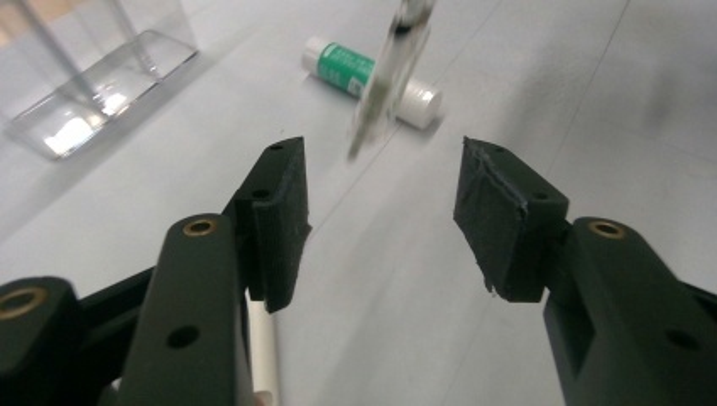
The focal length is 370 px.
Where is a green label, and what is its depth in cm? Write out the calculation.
Position in the image: (344, 68)
Edge pixels: (335, 86), (352, 51)
Size in the image = √((352 − 335)² + (86 − 51)²) = 39 px
True size ≈ 2.4 cm
Depth = focal length × true size ÷ size in the image = 370 × 2.4 ÷ 39 = 22.8 cm
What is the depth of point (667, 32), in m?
0.291
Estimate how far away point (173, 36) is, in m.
0.251
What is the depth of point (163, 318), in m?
0.056
